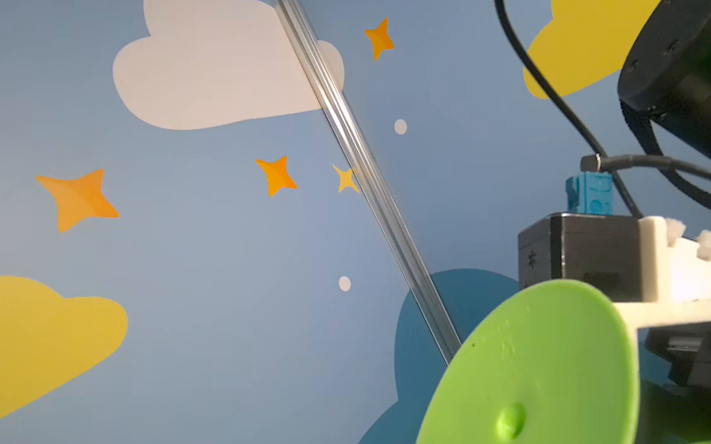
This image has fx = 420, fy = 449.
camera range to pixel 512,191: 676 mm
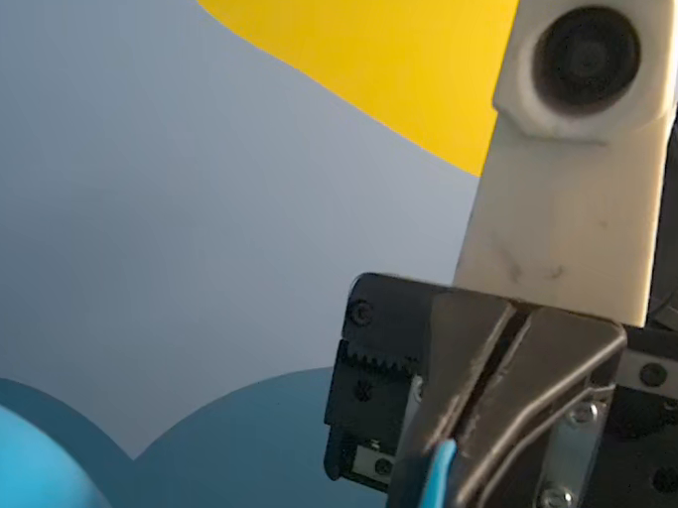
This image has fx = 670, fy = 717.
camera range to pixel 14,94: 619 mm
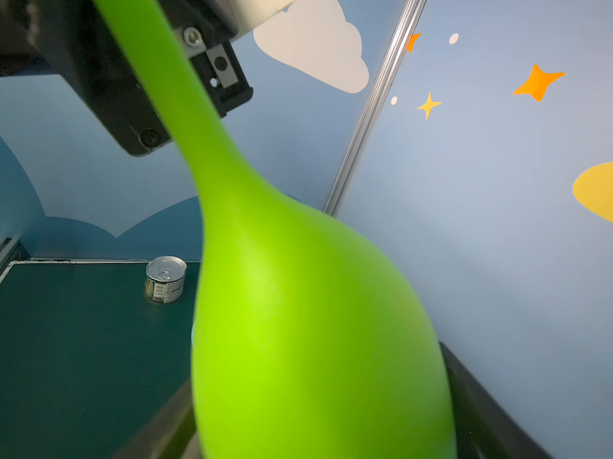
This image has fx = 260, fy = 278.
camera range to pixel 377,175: 691 mm
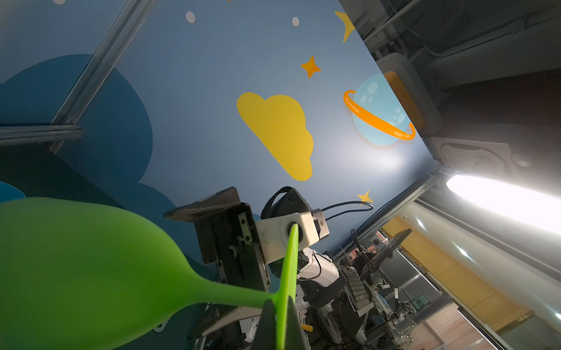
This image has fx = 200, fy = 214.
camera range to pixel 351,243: 820 mm
